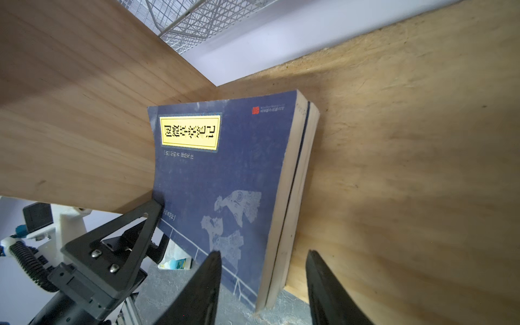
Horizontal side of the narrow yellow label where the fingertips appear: right
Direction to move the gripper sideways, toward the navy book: left.
